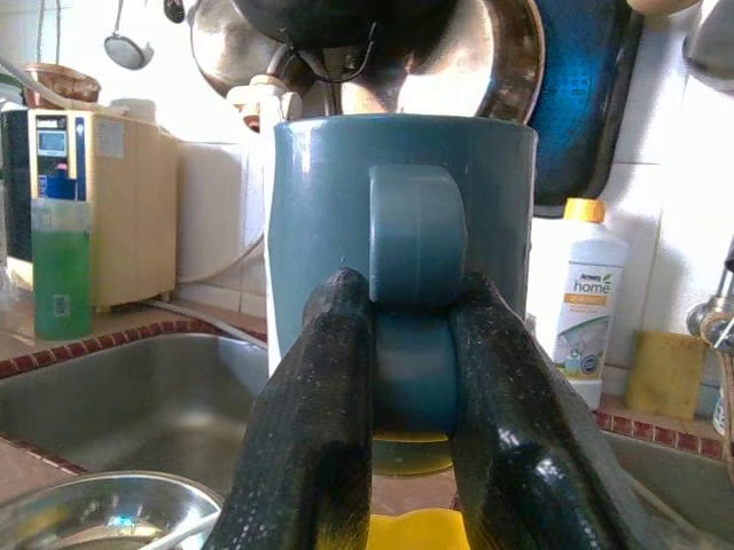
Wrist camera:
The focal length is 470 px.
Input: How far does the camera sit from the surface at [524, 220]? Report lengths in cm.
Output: approx. 12.5 centimetres
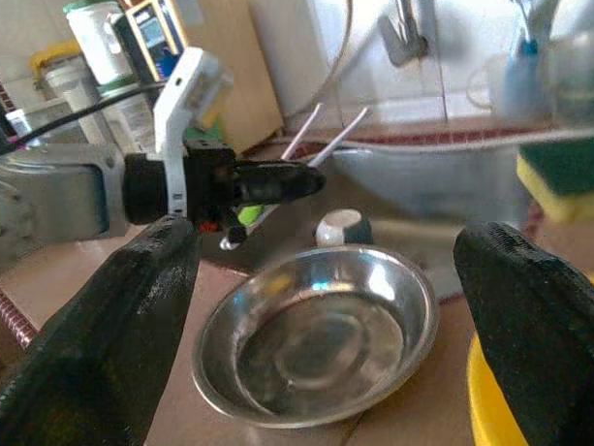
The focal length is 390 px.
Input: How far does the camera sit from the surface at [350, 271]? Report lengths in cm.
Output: approx. 27.0 centimetres
